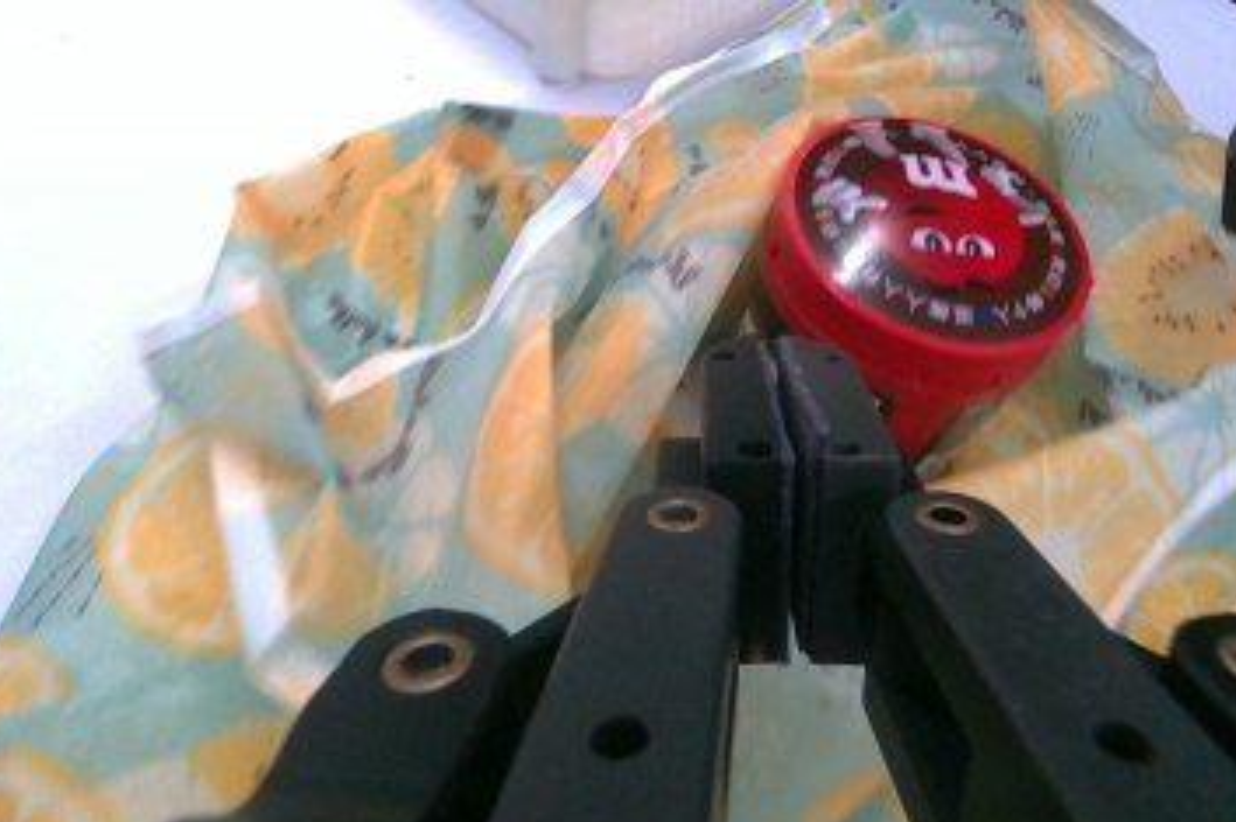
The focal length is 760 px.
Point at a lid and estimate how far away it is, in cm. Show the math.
Pixel: (926, 243)
Edges: (780, 205), (1079, 304)
Size in the image = √((1079 - 780)² + (304 - 205)²) = 315 px
Actual size ≈ 6.0 cm
Distance = focal length × actual size / size in the image = 760 × 6.0 / 315 = 14.5 cm
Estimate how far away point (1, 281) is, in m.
0.188
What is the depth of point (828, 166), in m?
0.151
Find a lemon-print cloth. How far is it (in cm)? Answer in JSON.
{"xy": [484, 274], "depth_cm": 16.3}
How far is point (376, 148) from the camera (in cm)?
17.6
